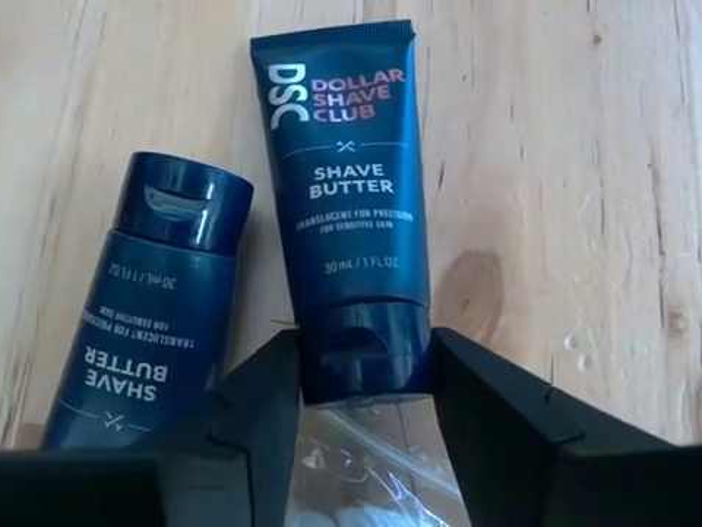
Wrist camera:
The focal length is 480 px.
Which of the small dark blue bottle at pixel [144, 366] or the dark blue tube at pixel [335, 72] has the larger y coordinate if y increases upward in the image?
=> The dark blue tube.
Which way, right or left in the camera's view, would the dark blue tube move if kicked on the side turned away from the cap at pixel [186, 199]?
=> Left.
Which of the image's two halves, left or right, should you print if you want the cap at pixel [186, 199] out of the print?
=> Right.
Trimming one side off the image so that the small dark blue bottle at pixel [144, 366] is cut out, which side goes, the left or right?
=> Left.
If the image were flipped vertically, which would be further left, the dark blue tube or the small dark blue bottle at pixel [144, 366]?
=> The small dark blue bottle.
